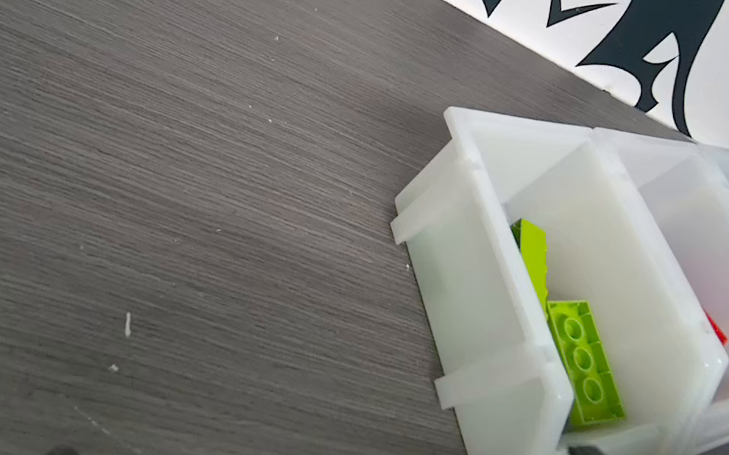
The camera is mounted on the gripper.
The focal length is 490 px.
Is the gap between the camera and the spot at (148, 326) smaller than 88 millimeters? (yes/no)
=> No
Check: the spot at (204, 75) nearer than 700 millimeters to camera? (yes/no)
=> Yes
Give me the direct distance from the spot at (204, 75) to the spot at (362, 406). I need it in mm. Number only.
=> 205
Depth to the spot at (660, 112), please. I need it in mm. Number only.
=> 640
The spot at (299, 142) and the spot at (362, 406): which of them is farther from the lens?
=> spot at (299, 142)
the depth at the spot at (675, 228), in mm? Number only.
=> 403
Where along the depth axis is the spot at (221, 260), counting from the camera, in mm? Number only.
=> 250
